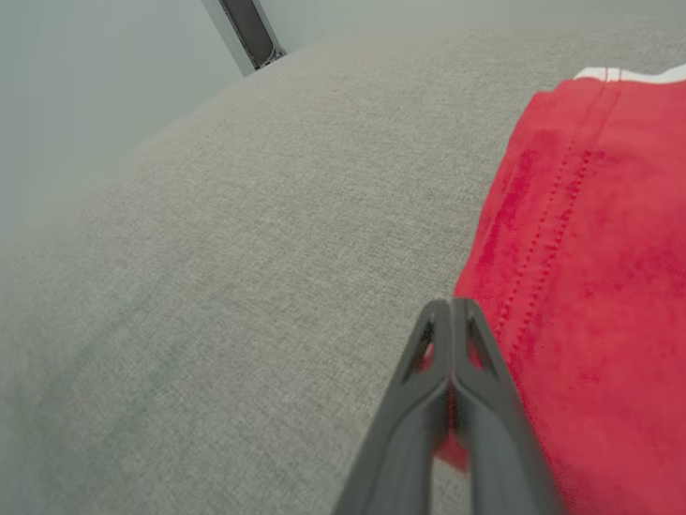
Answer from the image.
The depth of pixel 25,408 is 25.5 centimetres.
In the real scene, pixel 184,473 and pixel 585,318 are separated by 15.0 centimetres, point to point.
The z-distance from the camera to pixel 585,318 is 9.3 centimetres.
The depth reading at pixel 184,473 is 17.5 centimetres.
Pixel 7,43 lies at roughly 75.3 centimetres from the camera.
